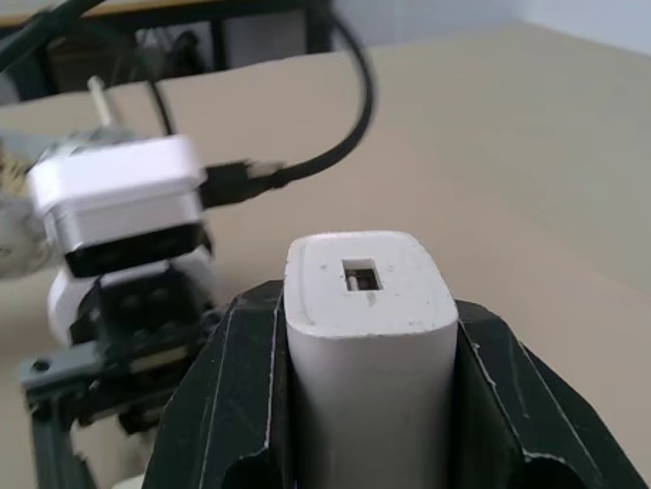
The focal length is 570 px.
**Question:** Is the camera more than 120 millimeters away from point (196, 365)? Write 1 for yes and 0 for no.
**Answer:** 0

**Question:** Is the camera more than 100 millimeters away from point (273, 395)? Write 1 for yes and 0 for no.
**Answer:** 0

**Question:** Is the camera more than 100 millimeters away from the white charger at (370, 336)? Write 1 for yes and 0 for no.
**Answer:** 0

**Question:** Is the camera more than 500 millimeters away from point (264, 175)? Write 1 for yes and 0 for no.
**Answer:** 0

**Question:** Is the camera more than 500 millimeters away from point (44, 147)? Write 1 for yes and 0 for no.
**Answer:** 0

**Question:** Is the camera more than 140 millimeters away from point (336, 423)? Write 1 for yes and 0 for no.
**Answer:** 0

